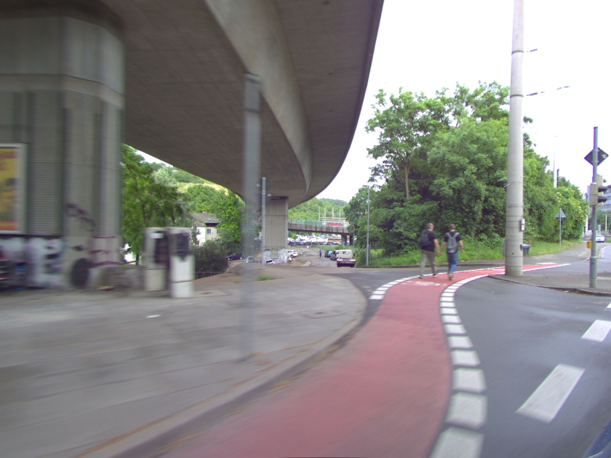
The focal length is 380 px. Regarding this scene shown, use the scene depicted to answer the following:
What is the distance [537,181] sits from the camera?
33269mm

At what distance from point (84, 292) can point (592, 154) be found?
42.6ft

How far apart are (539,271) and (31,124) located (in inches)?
660

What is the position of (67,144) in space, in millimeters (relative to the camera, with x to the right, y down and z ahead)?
(-5190, -1773, 8561)

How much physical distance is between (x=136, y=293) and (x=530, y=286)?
10092 mm

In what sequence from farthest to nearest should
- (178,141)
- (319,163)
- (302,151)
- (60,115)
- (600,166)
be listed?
1. (319,163)
2. (302,151)
3. (178,141)
4. (600,166)
5. (60,115)

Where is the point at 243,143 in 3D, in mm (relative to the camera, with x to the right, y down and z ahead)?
(-3899, -5165, 24051)

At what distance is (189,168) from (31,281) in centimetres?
2586

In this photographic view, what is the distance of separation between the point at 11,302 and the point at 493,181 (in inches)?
950

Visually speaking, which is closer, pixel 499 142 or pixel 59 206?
pixel 59 206

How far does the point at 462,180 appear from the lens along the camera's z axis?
72.6 ft

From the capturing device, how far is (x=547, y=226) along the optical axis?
2758 centimetres

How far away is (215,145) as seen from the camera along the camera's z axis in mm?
24359

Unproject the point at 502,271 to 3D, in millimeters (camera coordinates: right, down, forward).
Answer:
(8226, 1686, 15388)

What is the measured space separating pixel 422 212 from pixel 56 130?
2428 cm

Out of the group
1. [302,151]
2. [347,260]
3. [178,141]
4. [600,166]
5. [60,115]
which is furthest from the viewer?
[347,260]

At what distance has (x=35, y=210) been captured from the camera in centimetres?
859

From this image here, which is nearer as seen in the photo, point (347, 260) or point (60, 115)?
point (60, 115)

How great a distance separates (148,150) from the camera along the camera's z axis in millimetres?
25335

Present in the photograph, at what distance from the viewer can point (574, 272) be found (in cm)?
1398

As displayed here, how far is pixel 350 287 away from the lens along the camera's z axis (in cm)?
974

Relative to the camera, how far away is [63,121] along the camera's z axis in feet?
28.0
